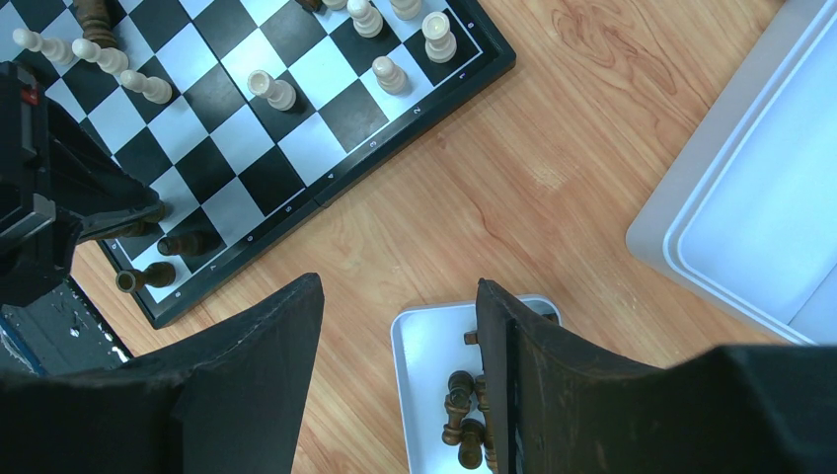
Taken left-right from the claw, the white tray at <431, 353> is located 1.7 centimeters to the right.
Straight-line range from the fingertips to the dark pawn at <158, 276>: 19.1 centimeters.
In this image, the depth of the board at <245, 165> is roughly 26.0 centimeters.
The left/right gap between the gripper fingers and the board at <245, 165> measures 9.9 centimeters to the left.
The fingertips would draw level with the white tray at <431, 353> after a forward move of 3.1 centimeters.
